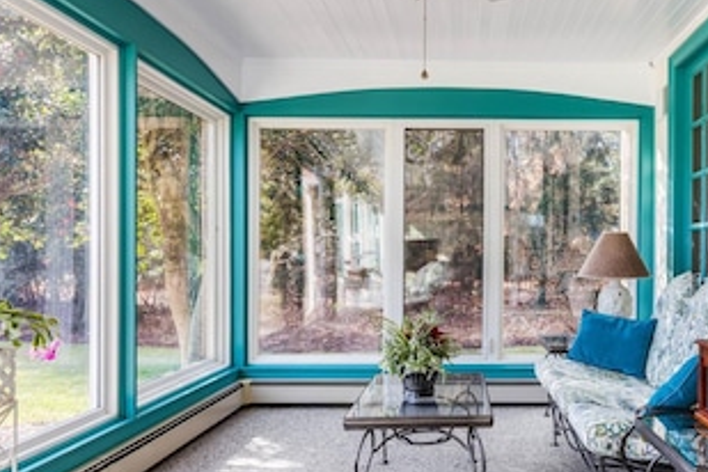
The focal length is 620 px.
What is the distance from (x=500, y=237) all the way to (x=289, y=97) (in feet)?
6.69

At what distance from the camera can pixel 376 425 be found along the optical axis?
8.59 ft

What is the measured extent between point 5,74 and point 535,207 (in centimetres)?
356

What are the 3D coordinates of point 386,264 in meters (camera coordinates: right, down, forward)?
(0.30, 0.25, 5.10)

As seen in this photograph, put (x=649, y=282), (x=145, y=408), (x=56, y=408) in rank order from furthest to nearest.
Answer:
1. (x=649, y=282)
2. (x=145, y=408)
3. (x=56, y=408)

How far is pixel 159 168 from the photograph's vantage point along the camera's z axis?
4204 millimetres

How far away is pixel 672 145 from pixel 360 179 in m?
2.45

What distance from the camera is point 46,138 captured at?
3142 millimetres

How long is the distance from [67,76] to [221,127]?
1.93 meters

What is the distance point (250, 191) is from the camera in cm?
531

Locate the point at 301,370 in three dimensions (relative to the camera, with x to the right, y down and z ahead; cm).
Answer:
(-38, 109, 505)

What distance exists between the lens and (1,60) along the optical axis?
113 inches

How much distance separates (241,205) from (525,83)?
97.9 inches

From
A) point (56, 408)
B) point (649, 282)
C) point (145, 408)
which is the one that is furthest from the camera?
point (649, 282)

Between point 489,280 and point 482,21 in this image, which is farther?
point 489,280

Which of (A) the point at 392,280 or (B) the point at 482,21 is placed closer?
(B) the point at 482,21

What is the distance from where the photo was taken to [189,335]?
465 centimetres

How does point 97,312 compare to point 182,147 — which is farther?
point 182,147

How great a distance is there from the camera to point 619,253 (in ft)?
12.5

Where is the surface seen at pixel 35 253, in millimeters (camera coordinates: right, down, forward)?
(-1350, 97, 3041)

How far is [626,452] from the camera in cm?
225

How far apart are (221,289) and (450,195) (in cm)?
196

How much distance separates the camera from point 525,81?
16.1ft
